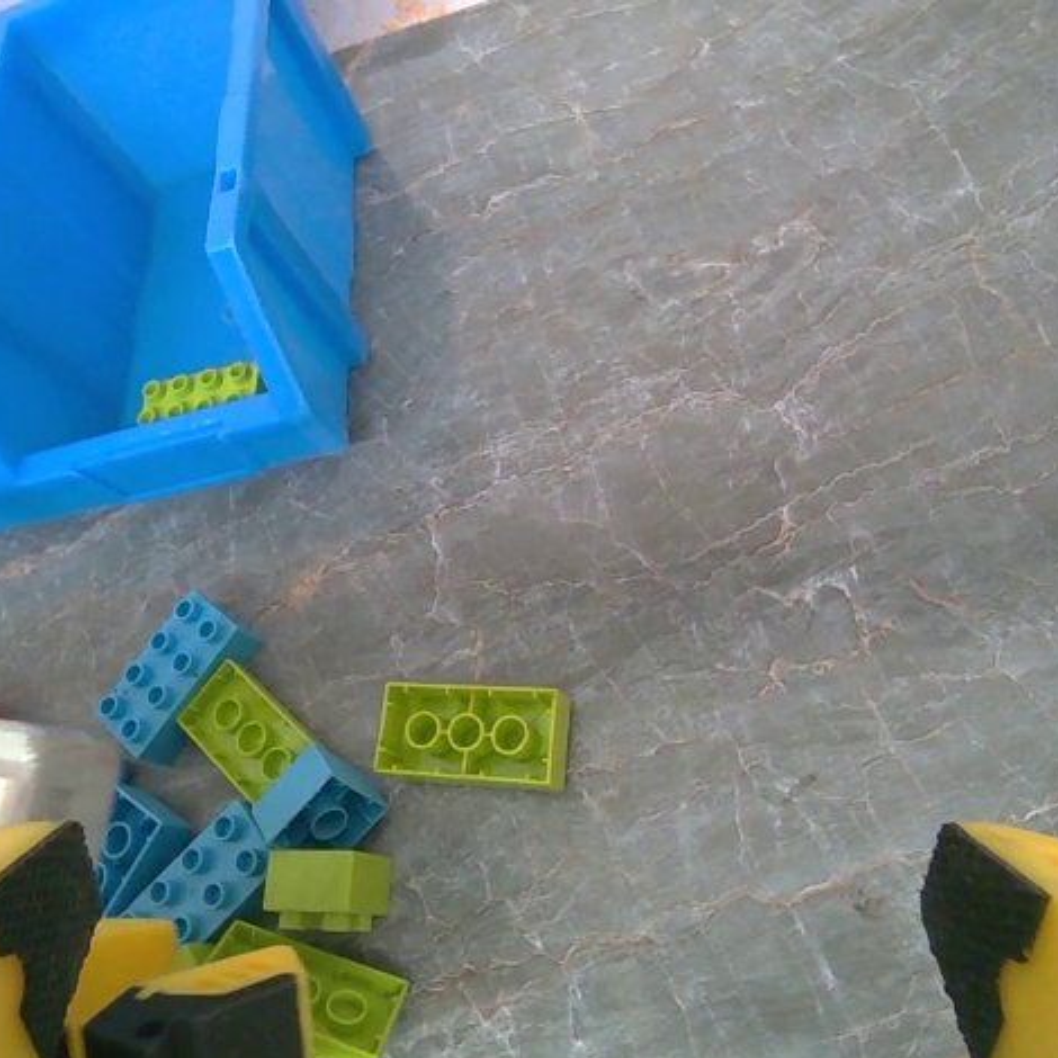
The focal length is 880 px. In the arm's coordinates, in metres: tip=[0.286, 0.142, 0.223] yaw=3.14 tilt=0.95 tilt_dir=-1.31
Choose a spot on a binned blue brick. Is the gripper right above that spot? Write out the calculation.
Binned blue brick: pixel (323, 804)
Where the gripper would land: (735, 921)
Error right in the image ≈ -0.131 m
Error up in the image ≈ 0.038 m
Image right, in the arm's axes = (cos(yaw), sin(yaw)) = (cos(3.14), sin(3.14)) = (-1.000, 0.002)
Image up, in the arm's axes = (-sin(yaw), cos(yaw)) = (-0.002, -1.000)
Move = error right × image right + error up × image up = -0.131 × (-1.000, 0.002) + 0.038 × (-0.002, -1.000) = (0.131, -0.038) m
Goal = tip + move = (0.286, 0.142) + (0.131, -0.038) = (0.417, 0.104) m
Length of the move = √(0.131² + (-0.038)²) = 0.136 m
Lined up (within 0.02 m)? 0.136 ≥ 0.02, so no
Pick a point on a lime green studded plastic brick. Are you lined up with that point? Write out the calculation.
Lime green studded plastic brick: pixel (503, 737)
Where the gripper would land: (735, 921)
Error right in the image ≈ -0.070 m
Error up in the image ≈ 0.059 m
Image right, in the arm's axes = (cos(yaw), sin(yaw)) = (cos(3.14), sin(3.14)) = (-1.000, 0.002)
Image up, in the arm's axes = (-sin(yaw), cos(yaw)) = (-0.002, -1.000)
Move = error right × image right + error up × image up = -0.070 × (-1.000, 0.002) + 0.059 × (-0.002, -1.000) = (0.070, -0.059) m
Goal = tip + move = (0.286, 0.142) + (0.070, -0.059) = (0.356, 0.083) m
Length of the move = √(0.070² + (-0.059)²) = 0.092 m
Lined up (within 0.02 m)? 0.092 ≥ 0.02, so no
